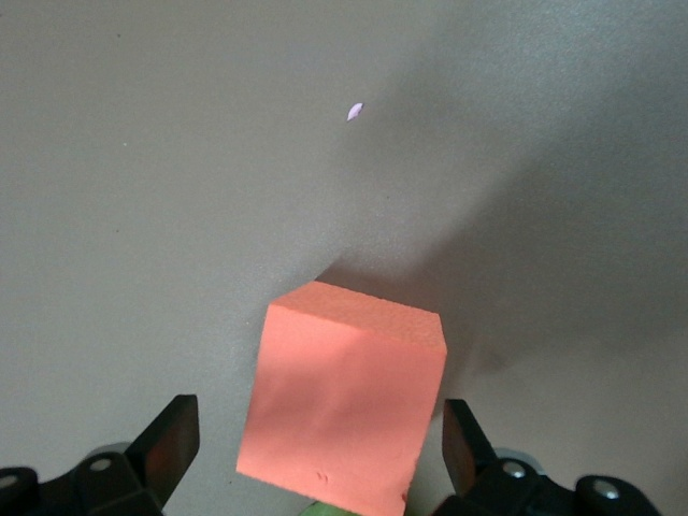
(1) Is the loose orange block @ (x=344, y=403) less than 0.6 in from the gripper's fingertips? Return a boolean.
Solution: False
